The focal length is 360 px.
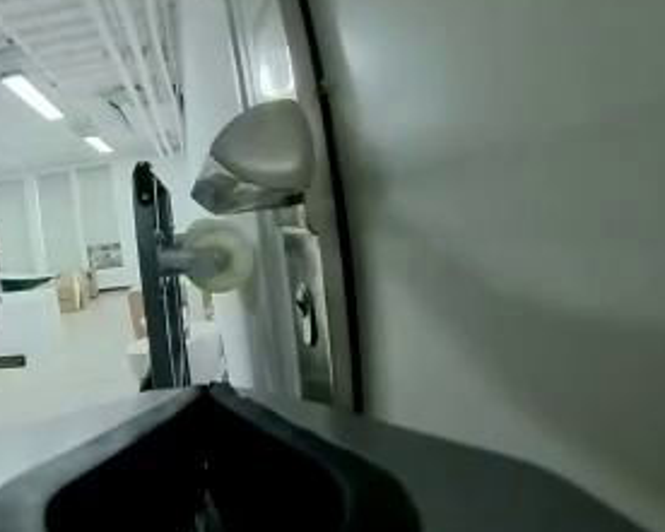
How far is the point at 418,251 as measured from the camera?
0.456 ft

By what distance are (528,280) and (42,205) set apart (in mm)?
5698

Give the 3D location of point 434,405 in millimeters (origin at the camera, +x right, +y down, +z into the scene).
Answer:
(40, 53, 144)

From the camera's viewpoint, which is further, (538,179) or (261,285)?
(261,285)

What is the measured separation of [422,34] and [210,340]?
2389mm

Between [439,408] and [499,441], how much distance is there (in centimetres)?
3.0

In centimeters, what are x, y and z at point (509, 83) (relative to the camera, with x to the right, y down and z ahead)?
(4.7, -4.3, 8.6)

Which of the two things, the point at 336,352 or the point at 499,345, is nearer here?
the point at 499,345

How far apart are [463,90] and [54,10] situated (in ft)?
8.99

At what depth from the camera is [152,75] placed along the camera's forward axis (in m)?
2.49

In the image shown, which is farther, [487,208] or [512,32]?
[487,208]

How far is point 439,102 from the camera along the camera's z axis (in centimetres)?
10.9

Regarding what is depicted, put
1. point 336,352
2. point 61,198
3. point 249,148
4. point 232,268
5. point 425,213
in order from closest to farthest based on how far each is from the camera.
point 249,148, point 425,213, point 336,352, point 232,268, point 61,198

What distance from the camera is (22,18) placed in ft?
4.66

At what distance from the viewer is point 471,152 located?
0.344 feet

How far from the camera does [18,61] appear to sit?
5.825 feet

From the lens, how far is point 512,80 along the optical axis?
3.35 inches

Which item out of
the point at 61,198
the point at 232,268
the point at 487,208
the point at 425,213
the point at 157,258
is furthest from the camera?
the point at 61,198

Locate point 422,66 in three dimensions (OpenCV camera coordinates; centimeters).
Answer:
(3.2, -6.2, 11.0)

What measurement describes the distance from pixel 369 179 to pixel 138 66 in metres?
2.81

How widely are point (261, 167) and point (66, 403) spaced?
2.79 metres

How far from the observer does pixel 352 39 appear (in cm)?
14.0

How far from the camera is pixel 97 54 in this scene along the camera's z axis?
7.179 feet
